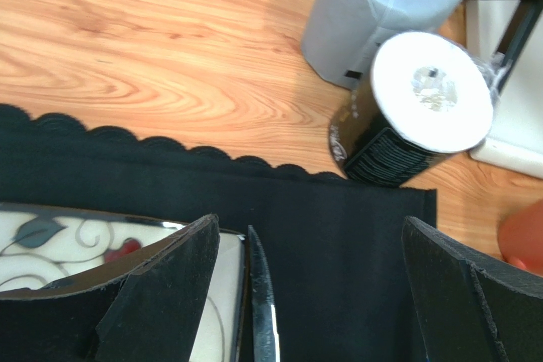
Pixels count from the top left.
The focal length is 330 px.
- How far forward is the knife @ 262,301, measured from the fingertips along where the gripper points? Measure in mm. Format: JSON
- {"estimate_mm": 9}
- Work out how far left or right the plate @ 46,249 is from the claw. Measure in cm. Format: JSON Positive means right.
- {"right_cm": -17.3}
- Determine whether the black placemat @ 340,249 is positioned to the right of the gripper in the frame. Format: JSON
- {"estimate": true}
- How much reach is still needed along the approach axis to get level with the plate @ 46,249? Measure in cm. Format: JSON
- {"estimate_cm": 2.0}
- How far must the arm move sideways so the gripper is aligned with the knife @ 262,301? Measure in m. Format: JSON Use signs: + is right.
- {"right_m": -0.037}
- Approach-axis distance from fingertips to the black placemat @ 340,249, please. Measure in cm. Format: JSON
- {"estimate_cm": 5.4}
